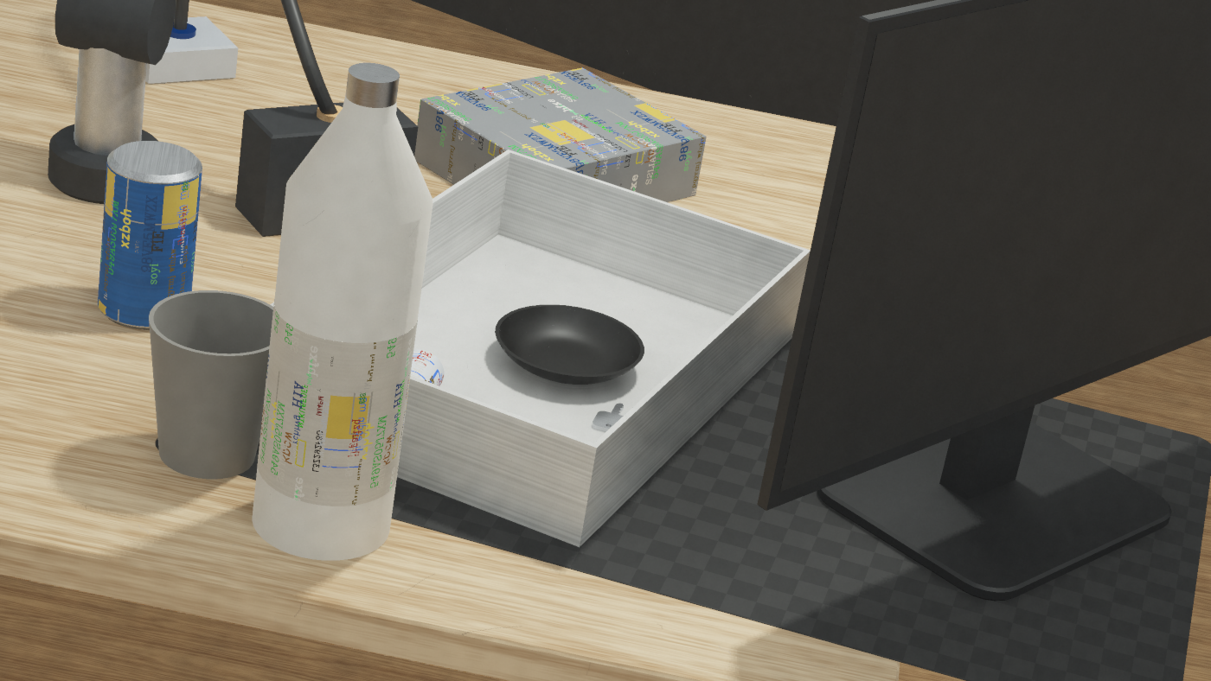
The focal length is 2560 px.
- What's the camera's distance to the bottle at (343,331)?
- 152 cm
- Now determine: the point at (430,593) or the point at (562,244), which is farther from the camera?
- the point at (562,244)
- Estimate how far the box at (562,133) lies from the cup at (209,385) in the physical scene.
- 58 cm
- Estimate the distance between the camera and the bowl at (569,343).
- 189 cm
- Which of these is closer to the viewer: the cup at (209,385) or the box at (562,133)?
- the cup
